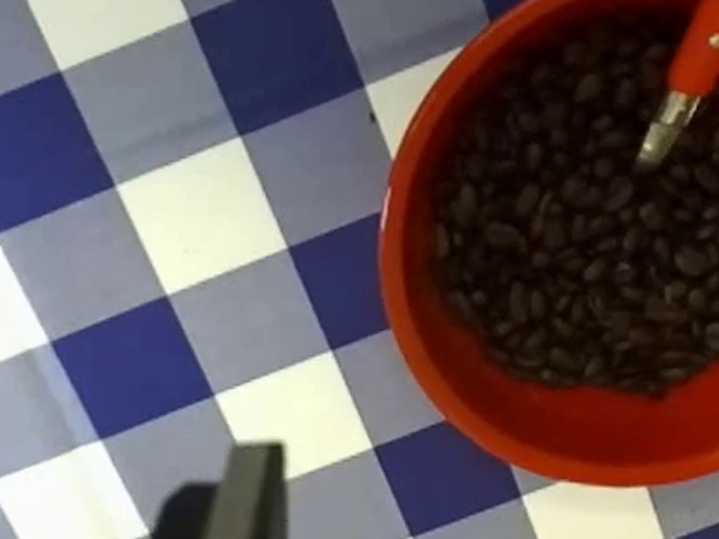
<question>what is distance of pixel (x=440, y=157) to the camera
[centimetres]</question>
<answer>39.6 centimetres</answer>
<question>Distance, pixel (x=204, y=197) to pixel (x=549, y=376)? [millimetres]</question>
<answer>132 millimetres</answer>
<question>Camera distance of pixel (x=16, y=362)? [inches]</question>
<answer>17.4 inches</answer>
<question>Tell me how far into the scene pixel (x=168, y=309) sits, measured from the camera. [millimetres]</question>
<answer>440 millimetres</answer>
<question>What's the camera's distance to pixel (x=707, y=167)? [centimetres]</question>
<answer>41.1 centimetres</answer>
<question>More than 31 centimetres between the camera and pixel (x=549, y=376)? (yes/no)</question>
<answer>Yes</answer>
